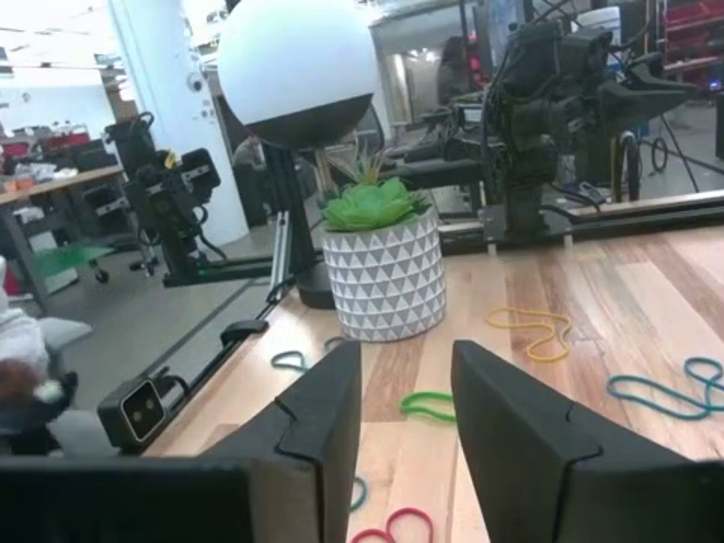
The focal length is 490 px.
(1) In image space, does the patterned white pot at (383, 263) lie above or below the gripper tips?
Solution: above
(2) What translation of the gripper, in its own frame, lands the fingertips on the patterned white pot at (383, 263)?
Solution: right: 0.5 in, then down: 4.4 in, then forward: 15.0 in
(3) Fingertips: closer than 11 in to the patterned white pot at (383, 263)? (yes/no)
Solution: no
